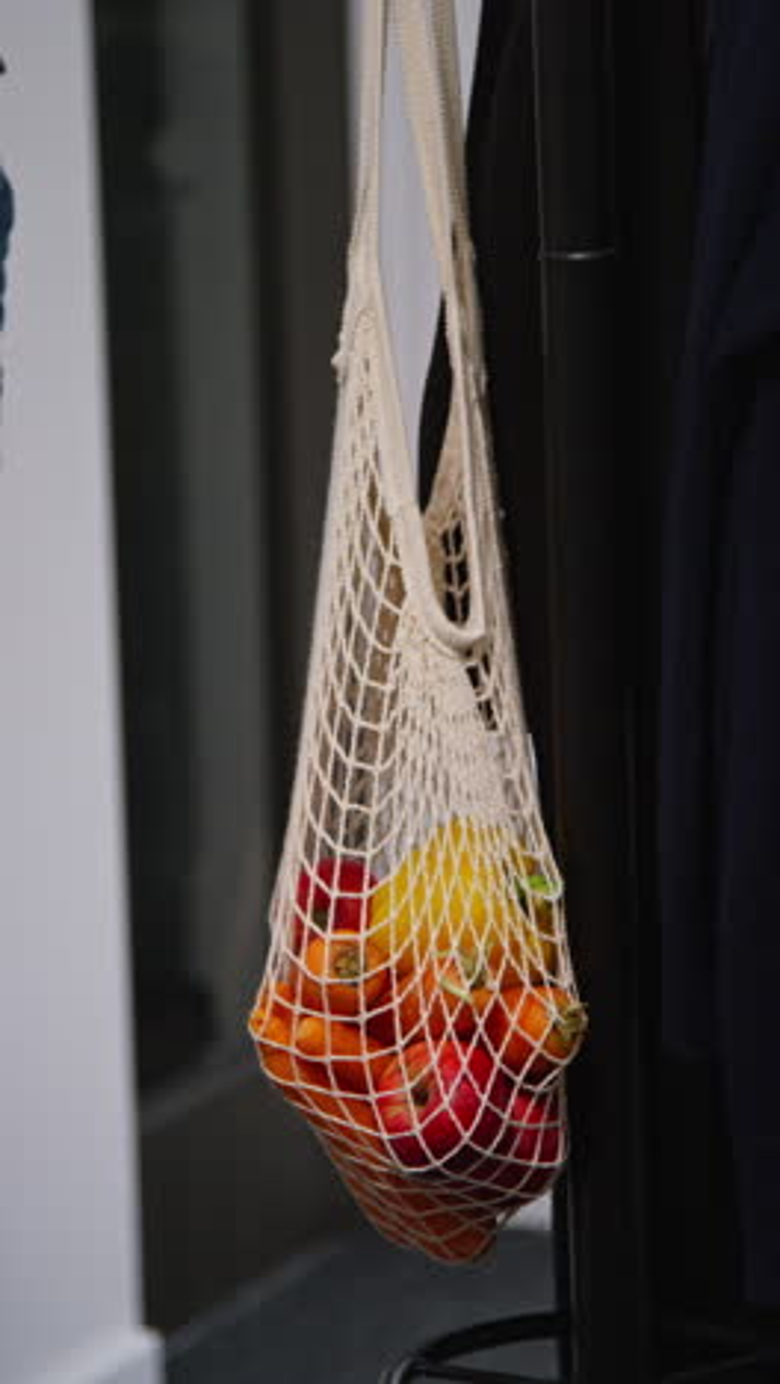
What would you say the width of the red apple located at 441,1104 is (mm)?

~66 mm.

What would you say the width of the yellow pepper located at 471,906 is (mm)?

~93 mm.

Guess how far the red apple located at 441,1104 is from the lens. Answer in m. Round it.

~1.59 m.

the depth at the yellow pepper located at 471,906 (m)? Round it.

~1.62 m.

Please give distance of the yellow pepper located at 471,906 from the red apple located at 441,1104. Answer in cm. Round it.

~10 cm.

